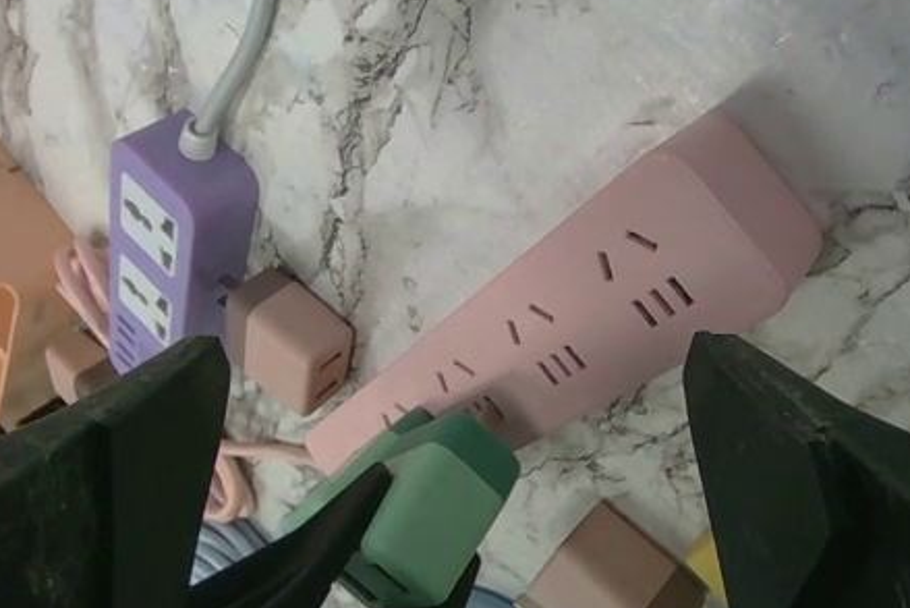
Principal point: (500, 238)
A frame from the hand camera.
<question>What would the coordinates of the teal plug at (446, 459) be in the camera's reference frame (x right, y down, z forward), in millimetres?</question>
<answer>(-14, 57, 232)</answer>
